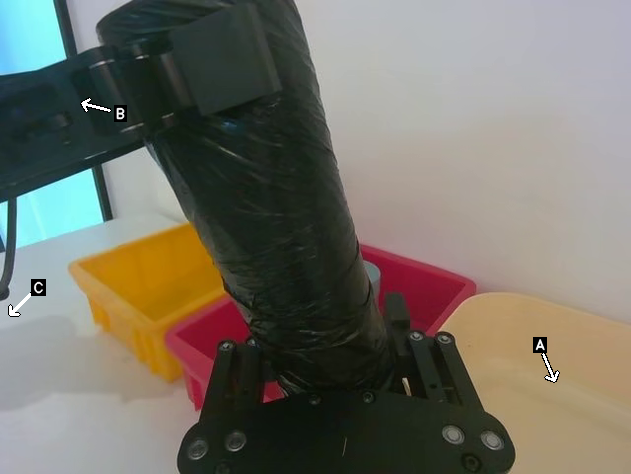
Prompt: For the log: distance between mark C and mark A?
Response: That's roughly 22.7 inches.

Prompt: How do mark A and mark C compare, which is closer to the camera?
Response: Mark A, by the look of it.

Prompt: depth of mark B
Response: Maybe 3.1 inches.

